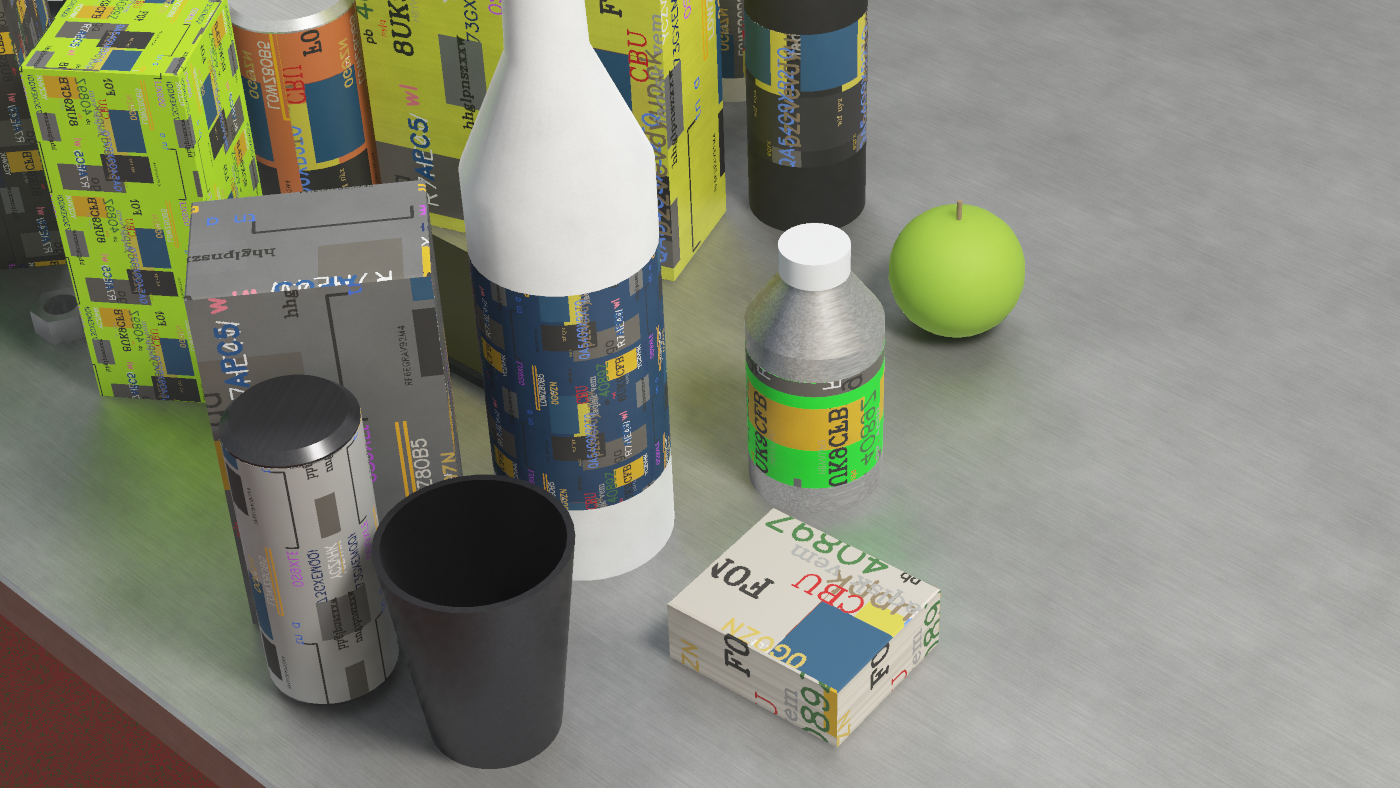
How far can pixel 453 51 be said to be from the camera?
3.715 ft

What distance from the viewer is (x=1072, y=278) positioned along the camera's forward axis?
1.16 meters

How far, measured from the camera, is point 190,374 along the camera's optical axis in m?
1.09

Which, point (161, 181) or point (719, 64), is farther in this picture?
point (719, 64)

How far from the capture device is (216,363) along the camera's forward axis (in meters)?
0.90

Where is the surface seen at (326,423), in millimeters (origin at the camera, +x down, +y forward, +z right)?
(11, 877, -138)

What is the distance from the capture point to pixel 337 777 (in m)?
0.92

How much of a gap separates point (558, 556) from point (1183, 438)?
0.32 metres

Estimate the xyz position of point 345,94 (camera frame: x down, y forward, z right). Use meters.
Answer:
(-0.148, 1.168, -0.175)

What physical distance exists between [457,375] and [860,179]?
0.23 meters

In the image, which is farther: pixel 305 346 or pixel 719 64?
pixel 719 64

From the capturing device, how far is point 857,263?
1.17 m

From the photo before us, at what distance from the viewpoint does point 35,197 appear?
1.17m

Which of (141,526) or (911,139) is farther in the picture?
(911,139)

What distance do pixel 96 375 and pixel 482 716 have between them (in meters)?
0.31

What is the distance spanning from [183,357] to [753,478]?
0.27 m

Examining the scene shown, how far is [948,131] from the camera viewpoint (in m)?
1.26
